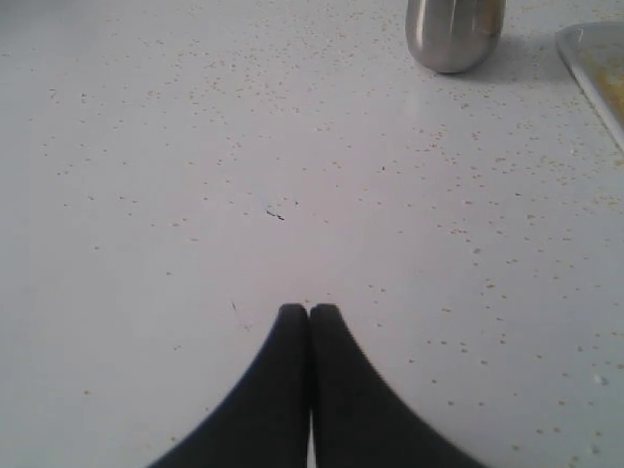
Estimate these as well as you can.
- Where along the depth axis is the spot at pixel <256, 226>, counting from the camera?
- 12.8 in.
- Check whether the distance from the camera to the spot at pixel <318, 322> exceeds 6 in. Write 1 for yes and 0 for no.
- 0
- Tell me the distance from the camera to the spot at pixel <356, 215>.
- 12.8 in.
- Estimate the extra distance from the camera to the spot at pixel <180, 7> compared with the spot at pixel <277, 198>.
- 8.0 in.
- From the camera's viewpoint, is the spot at pixel <184, 65> closer in than the spot at pixel <594, 164>? Write 1 for yes and 0 for no.
- 0
